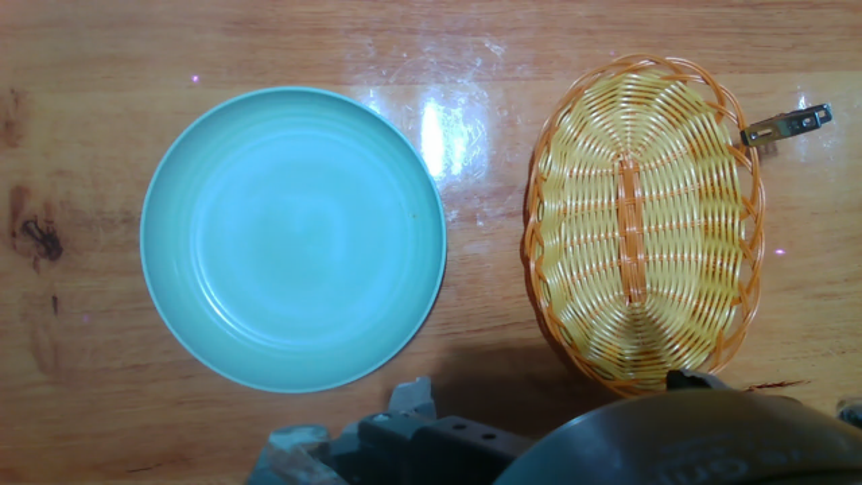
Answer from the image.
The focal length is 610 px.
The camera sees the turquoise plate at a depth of 42 centimetres.
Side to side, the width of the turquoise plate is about 20 centimetres.
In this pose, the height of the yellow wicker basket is 4 centimetres.
